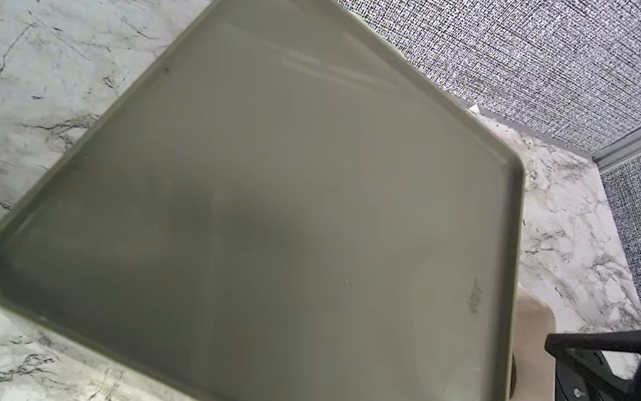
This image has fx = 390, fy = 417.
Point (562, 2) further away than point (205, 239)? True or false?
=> True.
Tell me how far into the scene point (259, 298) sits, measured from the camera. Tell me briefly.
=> 142 mm from the camera.
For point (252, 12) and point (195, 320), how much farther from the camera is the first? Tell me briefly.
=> Close to 62 mm.
